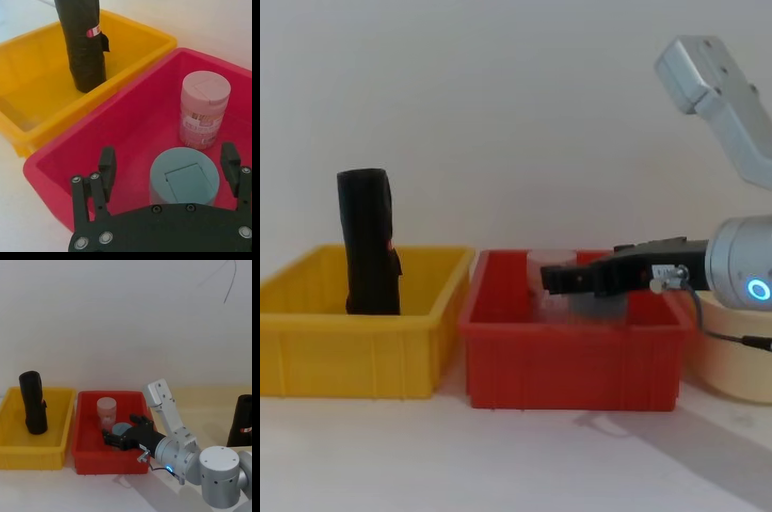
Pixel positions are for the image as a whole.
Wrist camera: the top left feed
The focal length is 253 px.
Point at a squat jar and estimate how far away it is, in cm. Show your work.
Pixel: (184, 177)
Edges: (149, 174), (218, 177)
Size in the image = √((218 − 149)² + (177 − 174)²) = 69 px
Real size ≈ 4.8 cm
Depth = focal length × real size ÷ size in the image = 253 × 4.8 ÷ 69 = 17.6 cm
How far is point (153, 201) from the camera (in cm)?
18.3
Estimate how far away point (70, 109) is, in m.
0.245
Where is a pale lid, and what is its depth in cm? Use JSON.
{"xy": [204, 108], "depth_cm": 24.8}
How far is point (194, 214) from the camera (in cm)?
11.0
